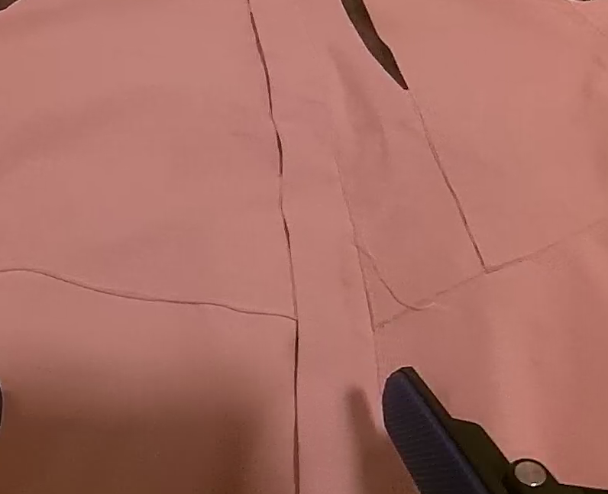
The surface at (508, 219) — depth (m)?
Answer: It's roughly 0.163 m from the lens.
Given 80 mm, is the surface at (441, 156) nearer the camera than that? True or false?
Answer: False
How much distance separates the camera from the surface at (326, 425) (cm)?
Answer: Approximately 12.4 cm.
